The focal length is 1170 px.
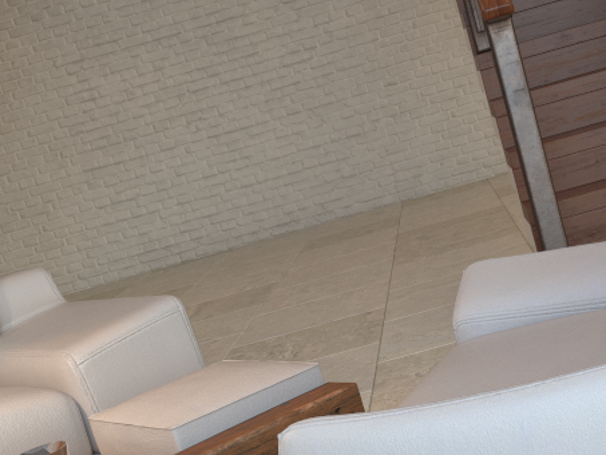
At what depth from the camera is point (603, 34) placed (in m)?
4.77

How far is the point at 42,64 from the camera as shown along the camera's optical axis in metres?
9.60

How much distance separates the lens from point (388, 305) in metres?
5.07

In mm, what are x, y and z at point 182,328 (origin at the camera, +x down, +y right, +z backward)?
(272, -317, -3160)

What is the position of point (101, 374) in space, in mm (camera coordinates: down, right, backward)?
(375, -509, -3027)

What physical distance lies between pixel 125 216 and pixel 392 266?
13.1ft

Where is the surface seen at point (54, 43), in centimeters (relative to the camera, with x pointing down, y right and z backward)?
(-139, -189, -957)

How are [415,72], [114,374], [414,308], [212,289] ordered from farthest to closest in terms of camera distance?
1. [415,72]
2. [212,289]
3. [414,308]
4. [114,374]

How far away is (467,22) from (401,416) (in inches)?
154

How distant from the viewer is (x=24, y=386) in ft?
10.7

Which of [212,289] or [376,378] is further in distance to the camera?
[212,289]

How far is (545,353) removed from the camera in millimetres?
1782

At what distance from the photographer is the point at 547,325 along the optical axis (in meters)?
2.02

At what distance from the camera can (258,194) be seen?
955 cm

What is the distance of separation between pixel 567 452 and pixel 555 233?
2722mm

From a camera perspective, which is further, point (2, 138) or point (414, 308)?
point (2, 138)

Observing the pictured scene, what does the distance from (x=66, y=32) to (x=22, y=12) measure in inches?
14.1

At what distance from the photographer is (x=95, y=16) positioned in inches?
375

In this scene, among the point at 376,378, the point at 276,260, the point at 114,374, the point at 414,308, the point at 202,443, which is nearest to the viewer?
the point at 202,443

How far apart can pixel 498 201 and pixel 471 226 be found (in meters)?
0.90

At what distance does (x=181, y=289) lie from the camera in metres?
7.86

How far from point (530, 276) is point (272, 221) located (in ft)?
24.5
